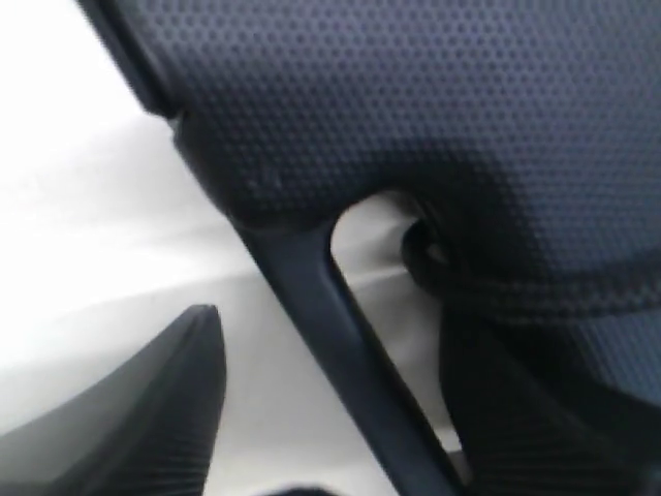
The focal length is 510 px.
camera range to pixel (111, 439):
65 mm
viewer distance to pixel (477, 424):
97 mm
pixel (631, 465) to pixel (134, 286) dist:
124 mm
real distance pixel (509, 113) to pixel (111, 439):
75 mm
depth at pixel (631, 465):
51 mm
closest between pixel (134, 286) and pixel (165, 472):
Pixel (165, 472)
